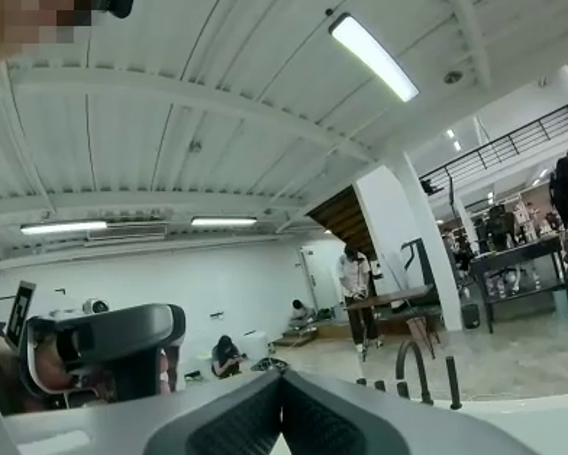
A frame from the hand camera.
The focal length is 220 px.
Question: Give the range difference of point <402, 305> relative to point <135, 171>. Tell me briefly.
Answer: About 2.6 feet further away.

Question: Which one is less deep in the scene, point <267, 312> or point <241, 222>? Answer in a sentence.
Answer: Point <241, 222> is closer.

Question: Distance of point <300, 68> relative to point <135, 171>? Answer in a sentence.
Answer: They're about 7.2 feet apart.

Question: How much distance separates the camera from point <300, 68>? Tell me briefly.
Answer: Around 6.0 feet.

Question: Need the farther of point <365, 183> and point <374, 161> from the camera. Answer in a sentence.
Answer: Point <365, 183> is deeper.

Question: how far away is point <365, 183> from point <402, 305>
Answer in a sentence.
Answer: I'd say 7.4 feet.

Question: Between point <267, 312> and point <241, 222>, what's the distance? Tell me briefly.
Answer: Best guess: 7.7 feet.

